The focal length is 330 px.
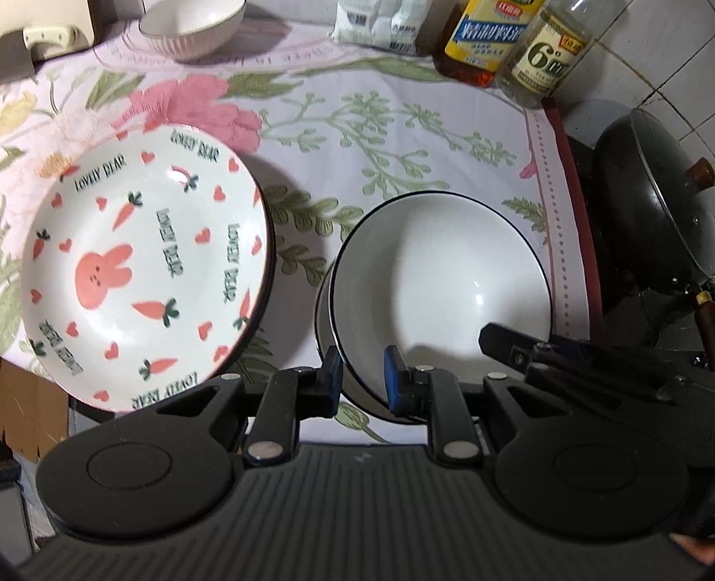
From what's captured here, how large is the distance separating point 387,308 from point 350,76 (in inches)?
10.32

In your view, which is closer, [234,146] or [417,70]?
[234,146]

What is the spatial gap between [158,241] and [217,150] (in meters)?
0.076

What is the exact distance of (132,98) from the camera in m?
0.254

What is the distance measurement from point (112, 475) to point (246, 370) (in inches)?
7.06

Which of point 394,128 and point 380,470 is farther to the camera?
point 394,128

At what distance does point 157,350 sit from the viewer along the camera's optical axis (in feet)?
0.603

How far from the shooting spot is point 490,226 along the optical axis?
0.582ft

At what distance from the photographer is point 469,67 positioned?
327 millimetres

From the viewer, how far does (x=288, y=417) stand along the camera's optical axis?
74 mm

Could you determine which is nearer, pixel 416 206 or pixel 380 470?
pixel 380 470

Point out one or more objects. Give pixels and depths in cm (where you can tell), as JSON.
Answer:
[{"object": "wok", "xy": [647, 214]}, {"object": "black-rimmed bowl", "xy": [442, 267], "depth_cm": 19.5}, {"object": "bunny plate", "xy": [143, 277], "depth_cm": 19.5}, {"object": "ribbed bowl", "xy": [192, 27], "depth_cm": 27.8}]

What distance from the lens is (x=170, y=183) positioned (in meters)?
0.215

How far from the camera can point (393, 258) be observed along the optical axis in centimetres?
19.1

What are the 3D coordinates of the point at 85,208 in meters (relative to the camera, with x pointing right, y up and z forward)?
(-0.215, 0.053, 0.190)

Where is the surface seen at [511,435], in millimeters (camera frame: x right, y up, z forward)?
(35, -38, 66)

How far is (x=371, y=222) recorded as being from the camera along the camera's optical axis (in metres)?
0.171

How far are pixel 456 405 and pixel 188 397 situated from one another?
72mm
